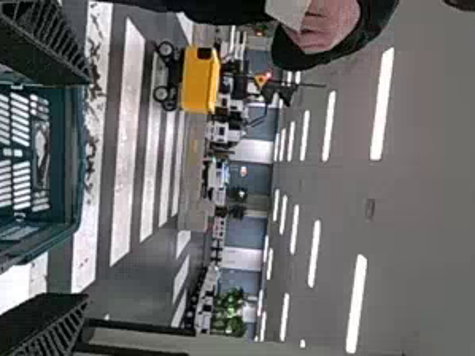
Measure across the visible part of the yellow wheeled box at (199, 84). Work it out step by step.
Actual span ≈ 73.3 cm
Endpoints: (197, 111), (203, 48)
Apparent span = √((203 - 197)² + (111 - 48)²) = 63 px
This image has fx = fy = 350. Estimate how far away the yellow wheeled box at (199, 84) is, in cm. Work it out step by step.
Distance from the camera = focal length × actual span / apparent span = 350 × 73.3 / 63 = 407.2 cm
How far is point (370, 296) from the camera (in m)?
3.76
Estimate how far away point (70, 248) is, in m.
2.39
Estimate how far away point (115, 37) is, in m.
2.78
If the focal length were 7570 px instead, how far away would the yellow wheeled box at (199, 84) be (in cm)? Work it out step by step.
Distance from the camera = focal length × actual span / apparent span = 7570 × 73.3 / 63 = 8807.6 cm
